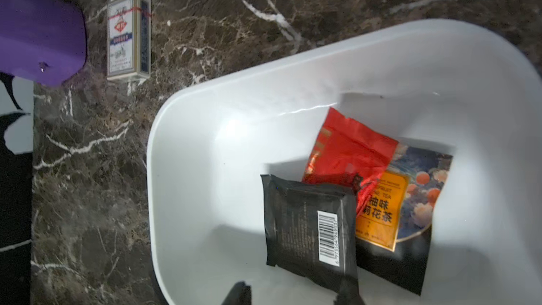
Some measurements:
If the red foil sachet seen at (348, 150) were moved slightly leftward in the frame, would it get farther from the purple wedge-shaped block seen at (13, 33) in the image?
no

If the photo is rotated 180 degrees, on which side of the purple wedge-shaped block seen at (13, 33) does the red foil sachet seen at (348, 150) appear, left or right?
left

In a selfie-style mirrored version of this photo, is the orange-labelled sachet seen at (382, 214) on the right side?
no

